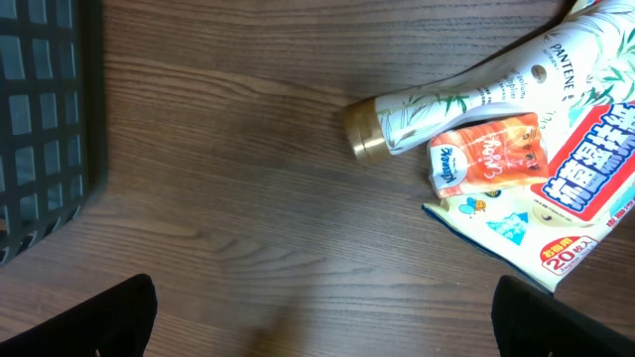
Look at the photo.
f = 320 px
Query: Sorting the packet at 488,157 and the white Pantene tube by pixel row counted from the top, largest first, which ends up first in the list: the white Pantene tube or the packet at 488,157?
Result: The packet.
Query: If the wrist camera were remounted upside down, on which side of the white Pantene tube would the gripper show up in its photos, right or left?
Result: Right.
